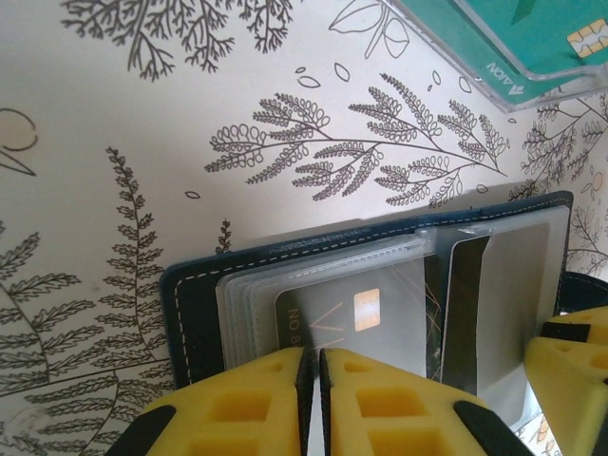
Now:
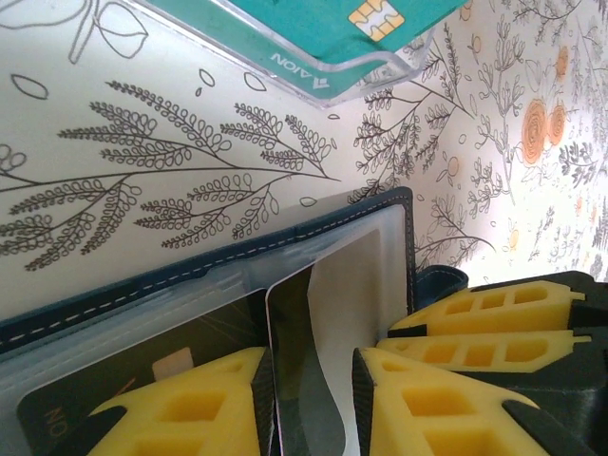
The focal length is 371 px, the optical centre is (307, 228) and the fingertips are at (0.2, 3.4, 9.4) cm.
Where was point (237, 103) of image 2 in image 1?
[451, 99]
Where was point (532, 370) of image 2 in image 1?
out of view
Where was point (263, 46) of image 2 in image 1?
[486, 56]
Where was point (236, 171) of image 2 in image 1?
[440, 153]
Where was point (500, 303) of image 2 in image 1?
out of view
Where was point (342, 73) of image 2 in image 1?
[540, 83]
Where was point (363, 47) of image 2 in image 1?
[568, 63]
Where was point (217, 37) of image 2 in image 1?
[452, 47]
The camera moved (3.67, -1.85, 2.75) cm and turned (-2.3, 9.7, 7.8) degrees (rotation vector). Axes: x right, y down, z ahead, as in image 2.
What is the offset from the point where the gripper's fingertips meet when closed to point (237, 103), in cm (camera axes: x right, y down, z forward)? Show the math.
Same point in image 1: (451, 99)
Lens distortion: small
With the camera's turn undone = (451, 99) rotated by (2.3, -9.7, -7.8) degrees = (365, 75)
Disparity in x = 365 - 237 = 128 px
Pixels from centre = 365 - 307 = 58 px
Depth = (focal length * move right - pixels from centre * move ahead) / disparity = (371 * 3.67 - 58 * 2.75) / 128 = (1361.57 - 159.5) / 128 = 1202.07 / 128 = 9.4 cm
Right of the camera = (x - centre x) * depth / focal length = (237 - 307) * 9.4 / 371 = -1.8 cm
Down from the camera = (y - centre y) * depth / focal length = (103 - 228) * 9.4 / 371 = -3.2 cm
Offset = (right, down, depth) - fingertips = (-1.8, -3.2, 9.4) - (0.2, 3.4, 9.4) = (-2.0, -6.6, 0.0) cm
Between the fingers? no
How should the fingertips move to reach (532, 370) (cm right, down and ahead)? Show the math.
Same point in image 1: out of view, so can't triangulate
Depth by eye ≈ 8.7 cm
Right of the camera = (x - centre x) * depth / focal length = (532 - 307) * 8.7 / 371 = 5.3 cm
Down from the camera = (y - centre y) * depth / focal length = (370 - 228) * 8.7 / 371 = 3.3 cm
Offset = (right, down, depth) - fingertips = (5.3, 3.3, 8.7) - (0.2, 3.4, 9.4) = (5.1, -0.1, -0.7) cm
Between the fingers? no
